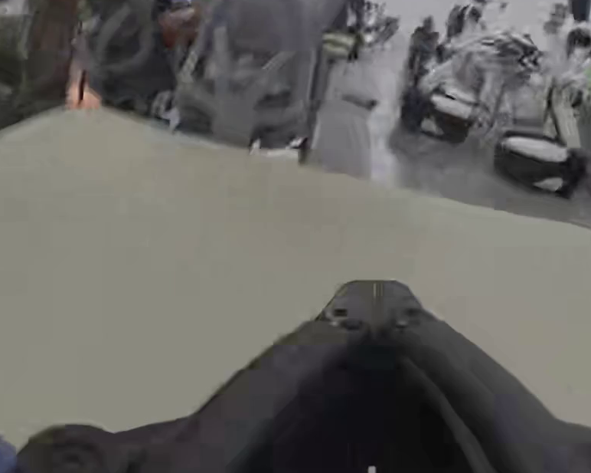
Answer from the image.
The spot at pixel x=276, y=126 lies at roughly 56.7 in from the camera.
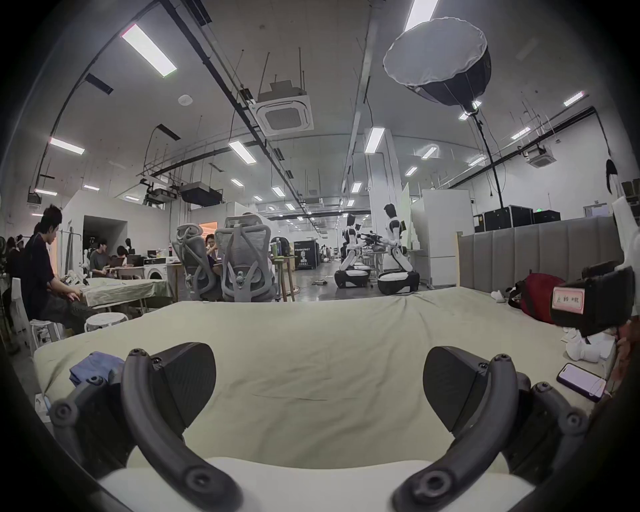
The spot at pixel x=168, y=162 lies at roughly 201.5 in from the camera.
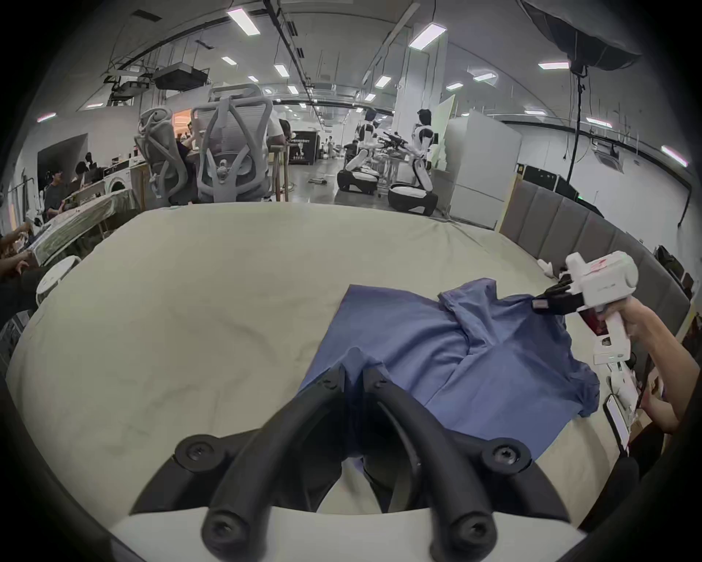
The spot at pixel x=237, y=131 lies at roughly 33.7 in from the camera.
